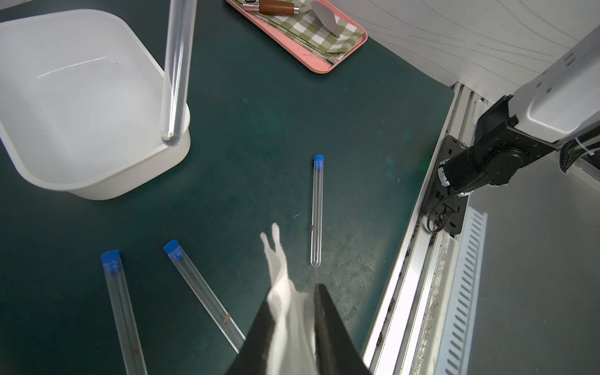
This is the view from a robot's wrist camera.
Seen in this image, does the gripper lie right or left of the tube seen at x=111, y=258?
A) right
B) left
A)
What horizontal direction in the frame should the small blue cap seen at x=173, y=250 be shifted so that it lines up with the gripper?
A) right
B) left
A)
